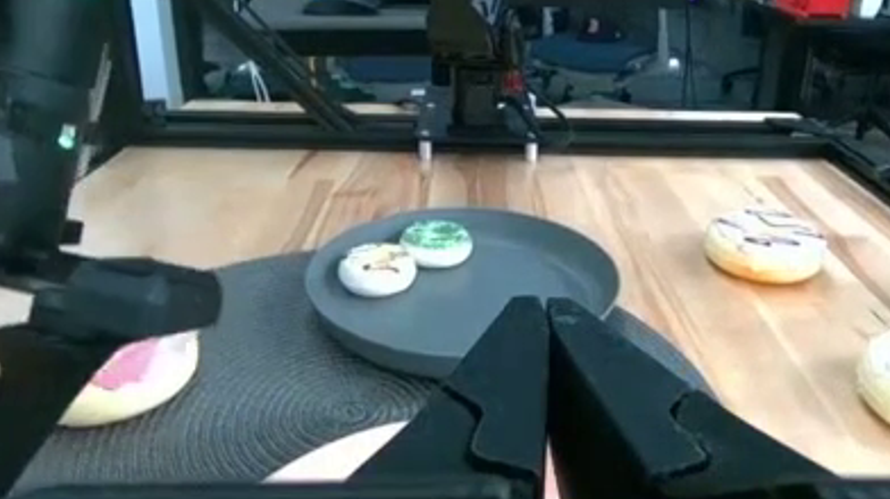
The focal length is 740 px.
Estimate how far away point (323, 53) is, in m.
1.106
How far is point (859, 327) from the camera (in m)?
0.461
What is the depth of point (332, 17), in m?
1.134
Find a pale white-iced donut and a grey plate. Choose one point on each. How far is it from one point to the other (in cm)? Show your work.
Pale white-iced donut: at (763, 243), depth ≈ 50.9 cm
Grey plate: at (409, 332), depth ≈ 42.6 cm
Gap across the image ≈ 24.1 cm
Depth gap = 50.9 − 42.6 = 8.3 cm
Distance = √(gap across the image² + depth gap²) = √(24.1² + 8.3²) = 25.5 cm
